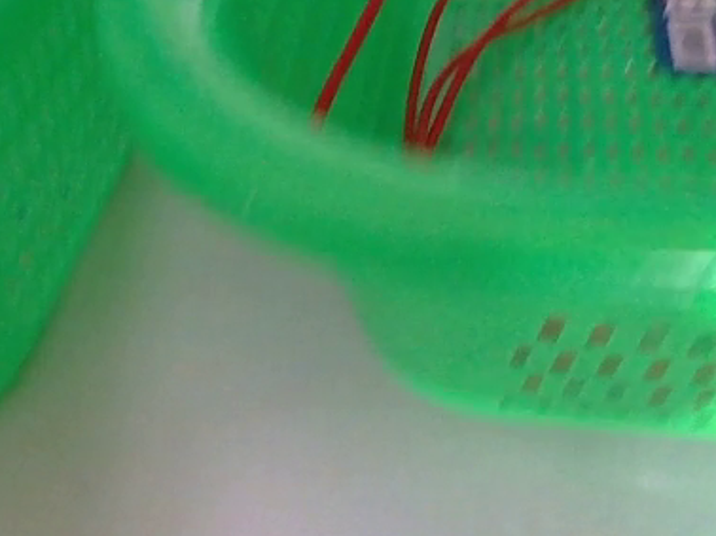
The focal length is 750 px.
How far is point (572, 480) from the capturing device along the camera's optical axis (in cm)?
15.6

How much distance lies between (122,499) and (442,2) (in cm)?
18.5

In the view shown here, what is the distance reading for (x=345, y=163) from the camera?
3.34 inches

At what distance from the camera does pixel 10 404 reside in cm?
17.4

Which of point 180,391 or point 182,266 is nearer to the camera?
point 180,391

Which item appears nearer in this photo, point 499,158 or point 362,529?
point 362,529

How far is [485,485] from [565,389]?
3.0 cm

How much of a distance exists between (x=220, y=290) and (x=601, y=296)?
131 millimetres

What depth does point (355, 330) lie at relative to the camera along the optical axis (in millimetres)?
183

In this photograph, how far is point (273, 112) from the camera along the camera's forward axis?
92 millimetres

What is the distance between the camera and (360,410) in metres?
0.17

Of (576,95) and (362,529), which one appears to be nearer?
(362,529)

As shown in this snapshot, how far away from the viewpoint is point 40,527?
154 mm

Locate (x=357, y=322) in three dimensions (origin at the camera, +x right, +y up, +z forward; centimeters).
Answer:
(0.0, -1.4, 18.5)

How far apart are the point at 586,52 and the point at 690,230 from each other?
0.18 m

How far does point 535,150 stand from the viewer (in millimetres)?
216

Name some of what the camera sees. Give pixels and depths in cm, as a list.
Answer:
- small label (705, 27): 24.6 cm

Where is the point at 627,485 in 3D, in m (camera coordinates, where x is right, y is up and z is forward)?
(0.056, -0.045, 0.155)
